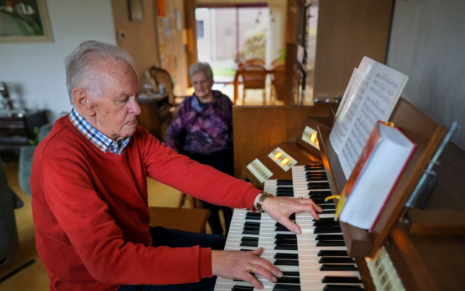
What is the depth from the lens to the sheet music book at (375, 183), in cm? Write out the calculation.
Edge pixels: (398, 129), (350, 225)
Actual size parallel to the image plane ≈ 23.5 cm
Size in the image = sqrt((398 - 350)^2 + (225 - 129)^2) = 107 px
Focal length ≈ 310 px
Depth = focal length * actual size / size in the image = 310 * 23.5 / 107 = 68.1 cm
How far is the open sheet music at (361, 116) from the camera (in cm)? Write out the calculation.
Edge pixels: (399, 71), (346, 179)
Actual size parallel to the image plane ≈ 38.0 cm
Size in the image = sqrt((399 - 346)^2 + (179 - 71)^2) = 120 px
Depth = focal length * actual size / size in the image = 310 * 38.0 / 120 = 98.2 cm
